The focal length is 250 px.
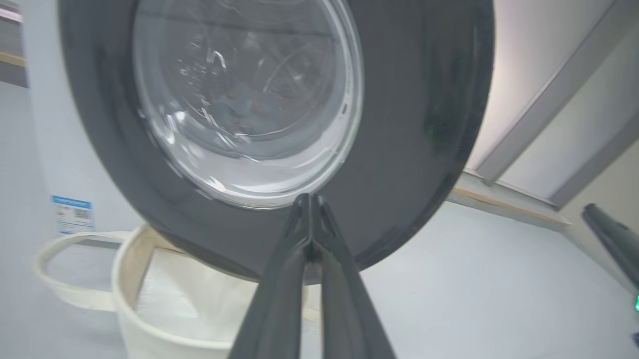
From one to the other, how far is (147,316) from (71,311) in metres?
0.17

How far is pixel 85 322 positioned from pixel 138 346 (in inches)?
10.63

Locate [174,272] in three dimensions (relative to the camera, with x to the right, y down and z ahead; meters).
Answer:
(-0.289, 0.186, 0.486)

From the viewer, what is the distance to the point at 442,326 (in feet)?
2.60

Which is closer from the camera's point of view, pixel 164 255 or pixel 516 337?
pixel 164 255

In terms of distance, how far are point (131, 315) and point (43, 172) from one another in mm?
329

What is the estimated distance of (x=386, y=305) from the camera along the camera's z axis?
77.0 centimetres

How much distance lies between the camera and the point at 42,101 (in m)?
0.33

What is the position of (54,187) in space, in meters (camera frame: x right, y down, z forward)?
(-0.476, 0.014, 0.418)

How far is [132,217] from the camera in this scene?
488 millimetres

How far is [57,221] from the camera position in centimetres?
46.3

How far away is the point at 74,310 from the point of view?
0.45 metres

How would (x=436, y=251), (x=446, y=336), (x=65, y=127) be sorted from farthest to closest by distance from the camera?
(x=436, y=251), (x=446, y=336), (x=65, y=127)

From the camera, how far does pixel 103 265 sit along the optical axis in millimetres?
536

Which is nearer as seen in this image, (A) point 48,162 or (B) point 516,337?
(A) point 48,162

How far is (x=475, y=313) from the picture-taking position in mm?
897

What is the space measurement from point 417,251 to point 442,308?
250mm

